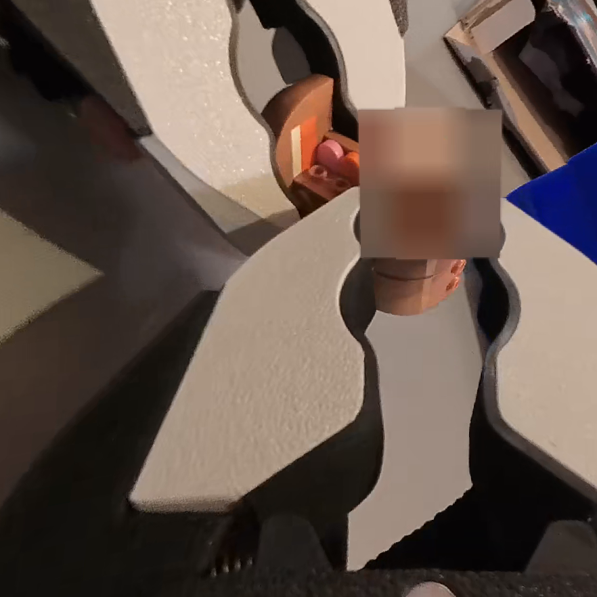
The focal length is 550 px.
What's the distance from my viewpoint to point column 148, row 418?
A) 140mm
B) 81mm
Answer: B) 81mm
What is the Euclidean distance between point column 514, row 461 and point column 81, row 32?
A) 111mm
B) 64mm
Answer: A) 111mm
Let me know the depth of point column 251, row 417.
A) 46mm
B) 78mm
C) 133mm
Answer: B) 78mm
How far back from the lens is point column 73, row 250?
A) 173mm
B) 78mm
C) 257mm
D) 116mm
Answer: A) 173mm
